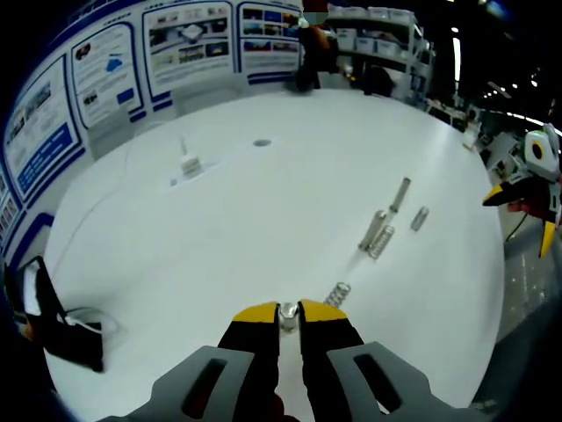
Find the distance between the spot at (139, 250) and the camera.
20.0 cm

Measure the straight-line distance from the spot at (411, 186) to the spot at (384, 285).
22.6 cm

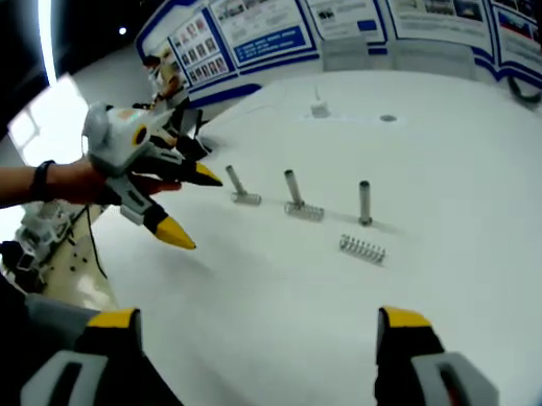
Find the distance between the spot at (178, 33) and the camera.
240.4 cm

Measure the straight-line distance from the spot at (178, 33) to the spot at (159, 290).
370.1 cm

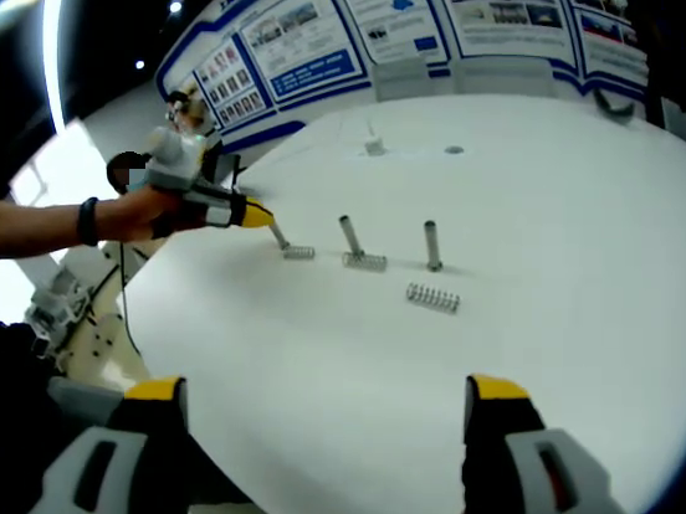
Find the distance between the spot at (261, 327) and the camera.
28.4 cm

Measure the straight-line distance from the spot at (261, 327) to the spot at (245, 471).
16.5 cm

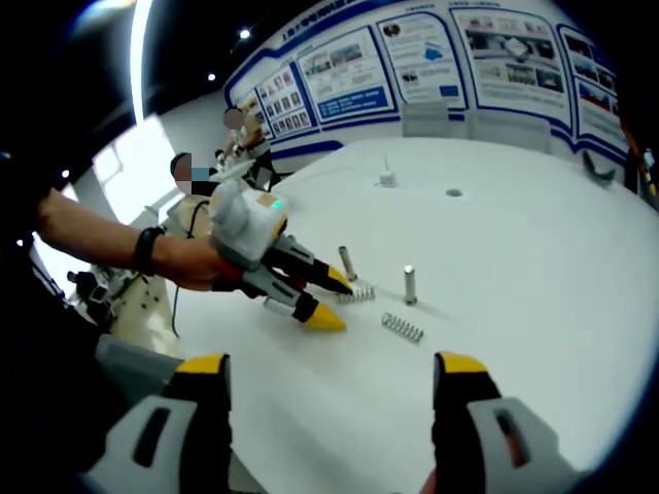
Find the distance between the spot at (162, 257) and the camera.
19.3 cm

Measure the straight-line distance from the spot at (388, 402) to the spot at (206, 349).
28.3 cm

